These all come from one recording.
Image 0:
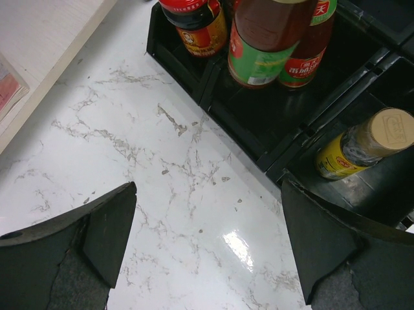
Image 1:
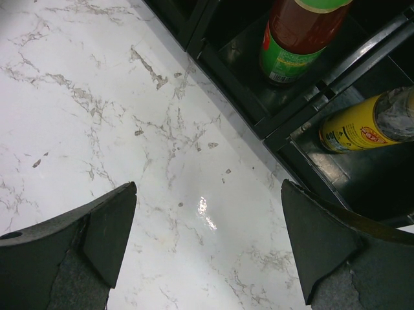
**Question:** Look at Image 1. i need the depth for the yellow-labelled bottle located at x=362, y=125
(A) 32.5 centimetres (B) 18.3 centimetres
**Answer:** B

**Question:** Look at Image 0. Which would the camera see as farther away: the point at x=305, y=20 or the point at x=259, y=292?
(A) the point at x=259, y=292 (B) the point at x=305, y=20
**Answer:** A

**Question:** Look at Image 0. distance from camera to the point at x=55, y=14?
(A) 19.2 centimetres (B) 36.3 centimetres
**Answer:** B

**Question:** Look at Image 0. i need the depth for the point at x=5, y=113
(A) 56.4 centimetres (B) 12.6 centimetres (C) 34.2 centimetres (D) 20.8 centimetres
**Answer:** C

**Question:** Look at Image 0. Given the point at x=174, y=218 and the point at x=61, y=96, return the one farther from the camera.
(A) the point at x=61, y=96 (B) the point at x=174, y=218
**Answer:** A

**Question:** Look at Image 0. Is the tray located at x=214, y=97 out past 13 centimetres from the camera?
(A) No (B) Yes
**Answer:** B

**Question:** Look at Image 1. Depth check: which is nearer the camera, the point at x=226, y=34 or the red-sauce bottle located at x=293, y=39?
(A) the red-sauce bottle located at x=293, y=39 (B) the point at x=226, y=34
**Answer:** A

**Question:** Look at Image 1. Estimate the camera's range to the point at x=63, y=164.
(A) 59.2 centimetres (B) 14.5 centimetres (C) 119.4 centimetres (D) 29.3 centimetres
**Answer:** D

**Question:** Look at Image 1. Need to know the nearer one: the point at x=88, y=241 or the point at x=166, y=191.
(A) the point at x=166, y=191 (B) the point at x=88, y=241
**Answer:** B

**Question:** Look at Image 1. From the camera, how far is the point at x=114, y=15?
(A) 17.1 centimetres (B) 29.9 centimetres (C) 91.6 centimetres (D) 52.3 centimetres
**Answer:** B

